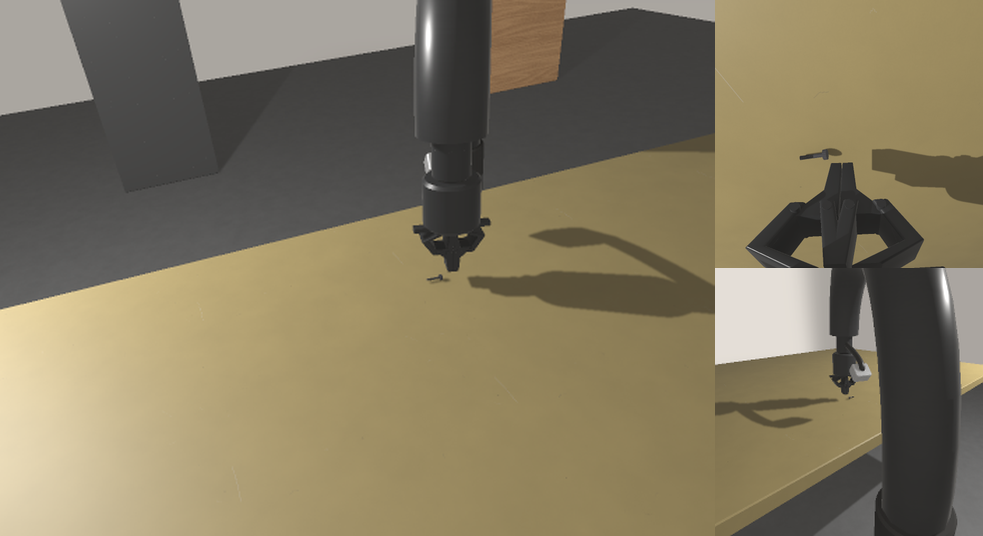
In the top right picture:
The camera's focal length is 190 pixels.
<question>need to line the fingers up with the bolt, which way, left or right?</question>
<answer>left</answer>
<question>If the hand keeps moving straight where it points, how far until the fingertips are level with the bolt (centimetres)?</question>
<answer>about 1.5cm</answer>
